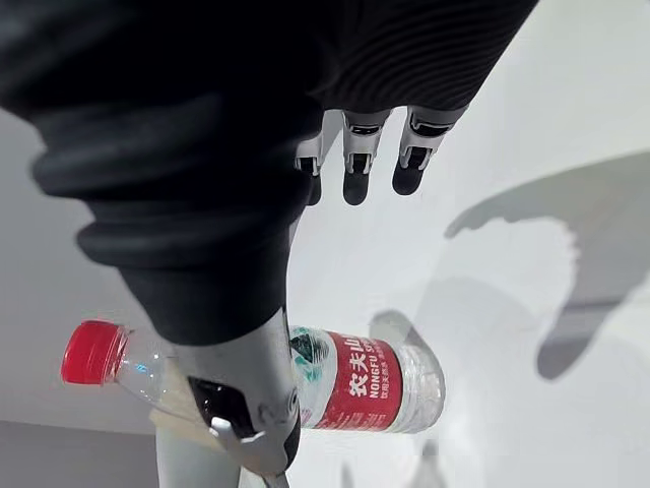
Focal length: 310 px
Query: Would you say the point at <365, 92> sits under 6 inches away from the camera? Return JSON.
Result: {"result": true}
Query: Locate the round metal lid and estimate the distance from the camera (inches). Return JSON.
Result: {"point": null, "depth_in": null}
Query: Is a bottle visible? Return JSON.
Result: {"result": true}
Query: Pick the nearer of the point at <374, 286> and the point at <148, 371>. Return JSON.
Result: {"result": "point at <148, 371>"}
